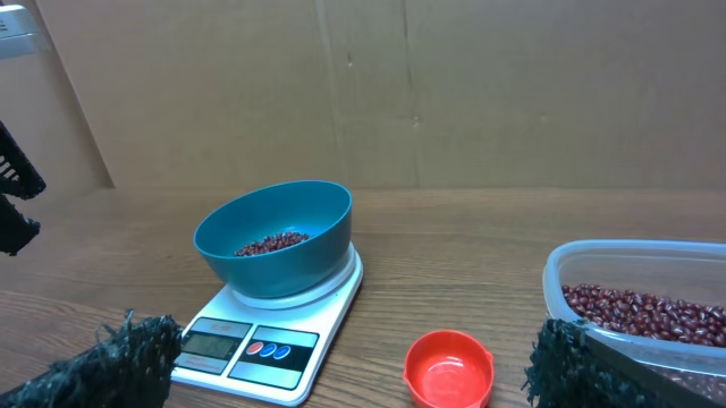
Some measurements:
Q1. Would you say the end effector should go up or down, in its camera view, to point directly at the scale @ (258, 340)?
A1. down

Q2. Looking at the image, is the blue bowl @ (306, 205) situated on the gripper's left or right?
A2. left

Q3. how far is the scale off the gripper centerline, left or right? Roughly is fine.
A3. left 10 cm

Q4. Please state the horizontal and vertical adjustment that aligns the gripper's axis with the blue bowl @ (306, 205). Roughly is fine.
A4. left 7 cm, down 13 cm

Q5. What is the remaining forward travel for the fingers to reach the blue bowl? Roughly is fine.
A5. 35 cm

